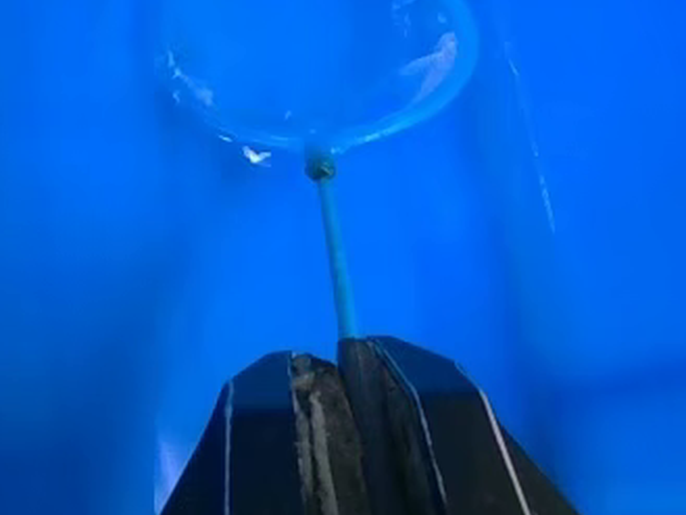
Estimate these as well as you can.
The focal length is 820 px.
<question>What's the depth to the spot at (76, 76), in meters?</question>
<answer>It's about 0.168 m away.</answer>
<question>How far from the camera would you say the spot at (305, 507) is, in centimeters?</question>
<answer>6.2 cm, roughly.</answer>
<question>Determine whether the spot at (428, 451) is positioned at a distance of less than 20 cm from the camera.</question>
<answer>Yes</answer>
